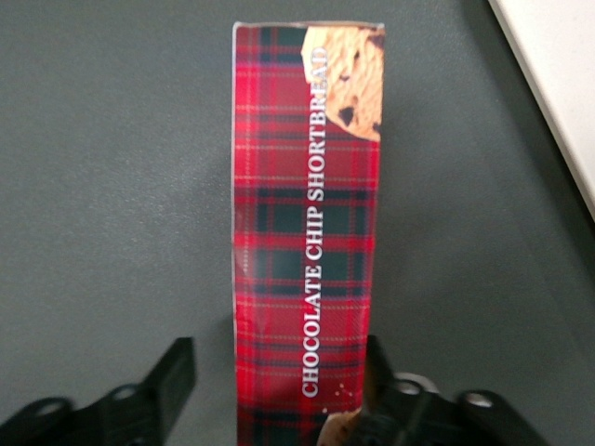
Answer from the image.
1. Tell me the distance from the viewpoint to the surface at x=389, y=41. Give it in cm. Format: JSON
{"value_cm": 17.7}
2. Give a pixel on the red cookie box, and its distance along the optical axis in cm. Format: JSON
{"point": [307, 233], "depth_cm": 11.0}
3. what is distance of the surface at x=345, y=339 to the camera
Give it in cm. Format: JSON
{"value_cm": 11.3}
